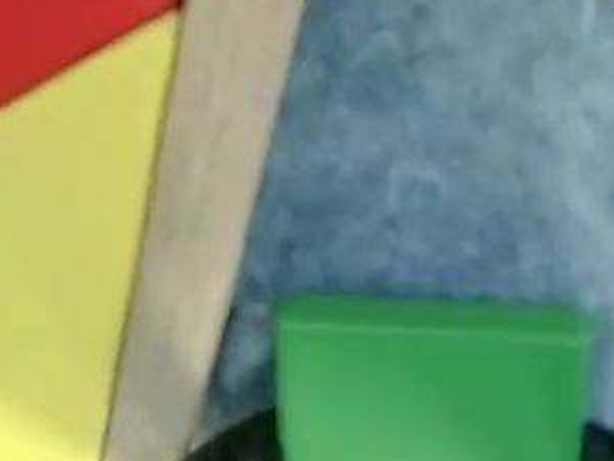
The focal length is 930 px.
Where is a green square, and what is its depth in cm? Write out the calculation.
Position in the image: (428, 412)
Opposite edges: (282, 436), (579, 450)
Span in pixels = √((579 - 282)² + (450 - 436)²) = 297 px
Actual span ≈ 3.5 cm
Depth = focal length · actual span / span in pixels = 930 · 3.5 / 297 = 11.0 cm
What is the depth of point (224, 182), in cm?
9.6
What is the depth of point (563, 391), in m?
0.105
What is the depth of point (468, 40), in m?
0.096
